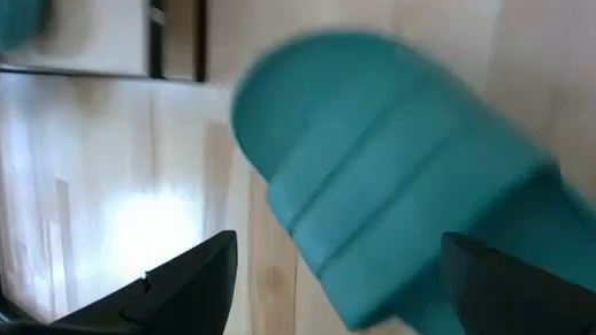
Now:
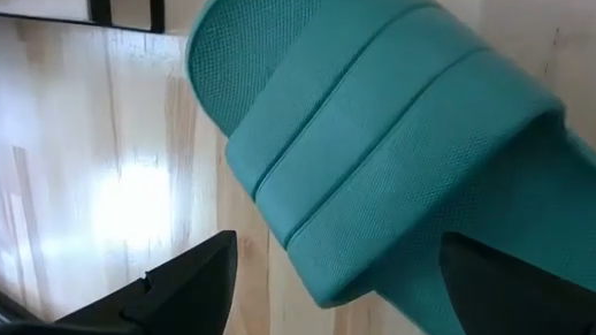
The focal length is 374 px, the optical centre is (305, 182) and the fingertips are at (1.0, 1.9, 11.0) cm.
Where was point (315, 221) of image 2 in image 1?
[346, 254]
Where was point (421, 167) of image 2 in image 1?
[436, 213]
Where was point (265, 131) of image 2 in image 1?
[299, 177]
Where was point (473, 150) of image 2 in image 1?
[479, 200]
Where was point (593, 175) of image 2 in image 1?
[588, 220]
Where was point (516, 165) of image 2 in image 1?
[518, 211]
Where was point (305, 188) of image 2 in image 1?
[335, 226]
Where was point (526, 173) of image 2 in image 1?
[528, 218]
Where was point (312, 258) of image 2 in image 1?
[342, 286]
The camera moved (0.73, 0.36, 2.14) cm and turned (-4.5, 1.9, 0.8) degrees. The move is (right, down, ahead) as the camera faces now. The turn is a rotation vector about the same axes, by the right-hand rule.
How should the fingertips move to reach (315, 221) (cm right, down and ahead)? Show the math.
Match in image 1: (346, 254)
Lens distortion: small
Without the rotation = (346, 254) rotated by (4.5, -1.9, -0.8) degrees = (334, 223)
Shift in x = 334 - 315 = 19 px
Pixels from centre = 334 - 305 = 29 px
Depth = (focal length * move right - pixels from centre * move ahead) / shift = (374 * 0.73 - 29 * 2.14) / 19 = (273.02 - 62.06) / 19 = 210.96 / 19 = 11.1 cm
Right of the camera = (x - centre x) * depth / focal length = (315 - 305) * 11.1 / 374 = 0.3 cm
Down from the camera = (y - centre y) * depth / focal length = (221 - 182) * 11.1 / 374 = 1.2 cm
From the fingertips = (right, down, depth) - fingertips = (0.3, 1.2, 11.1) - (1.0, 1.9, 11.0) = (-0.7, -0.7, 0.1) cm
Between the fingers? yes
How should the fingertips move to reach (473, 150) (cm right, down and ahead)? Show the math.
Match in image 1: (479, 200)
Lens distortion: small
Without the rotation = (479, 200) rotated by (4.5, -1.9, -0.8) degrees = (464, 168)
Shift in y = 168 - 150 = 18 px
Pixels from centre = 168 - 182 = -14 px
Depth = (focal length * move down - pixels from centre * move ahead) / shift = (374 * 0.36 - (-14) * 2.14) / 18 = (134.64 - (-29.96)) / 18 = 164.6 / 18 = 9.1 cm
Right of the camera = (x - centre x) * depth / focal length = (473 - 305) * 9.1 / 374 = 4.1 cm
Down from the camera = (y - centre y) * depth / focal length = (150 - 182) * 9.1 / 374 = -0.8 cm
From the fingertips = (right, down, depth) - fingertips = (4.1, -0.8, 9.1) - (1.0, 1.9, 11.0) = (3.1, -2.7, -1.9) cm
Between the fingers? no
